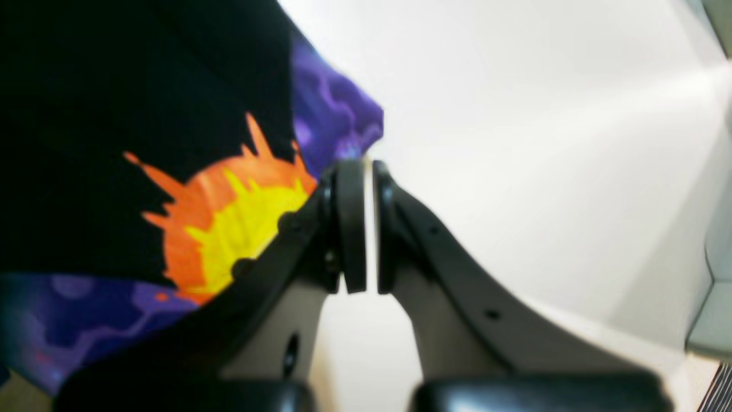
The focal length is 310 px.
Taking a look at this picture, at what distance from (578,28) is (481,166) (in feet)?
0.600

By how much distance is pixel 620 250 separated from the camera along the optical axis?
0.318 meters

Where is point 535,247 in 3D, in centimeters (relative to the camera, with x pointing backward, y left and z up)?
(-28.1, -15.1, -3.7)

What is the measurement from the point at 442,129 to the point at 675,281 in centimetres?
34.4

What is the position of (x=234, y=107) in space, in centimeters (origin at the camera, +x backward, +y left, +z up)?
(-18.1, 7.7, 5.7)

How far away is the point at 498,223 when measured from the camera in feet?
0.875

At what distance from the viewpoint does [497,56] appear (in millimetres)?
265

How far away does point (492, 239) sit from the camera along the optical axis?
26.4cm

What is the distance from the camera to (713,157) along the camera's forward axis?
0.392 m

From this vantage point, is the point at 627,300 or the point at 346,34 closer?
the point at 346,34

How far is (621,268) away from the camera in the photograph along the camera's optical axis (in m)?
0.318

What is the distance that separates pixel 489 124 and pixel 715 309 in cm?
38.4

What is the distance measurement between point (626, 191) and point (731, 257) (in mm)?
230

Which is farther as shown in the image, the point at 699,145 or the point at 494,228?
the point at 699,145

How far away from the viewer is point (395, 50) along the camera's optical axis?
23.0 cm

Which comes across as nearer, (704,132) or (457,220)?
(457,220)

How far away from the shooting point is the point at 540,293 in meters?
0.284

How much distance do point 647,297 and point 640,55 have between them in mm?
262

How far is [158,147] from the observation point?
16.8cm

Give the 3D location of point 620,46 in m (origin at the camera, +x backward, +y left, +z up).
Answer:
(-0.325, -0.266, 0.168)

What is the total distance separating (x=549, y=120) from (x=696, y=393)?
389 mm
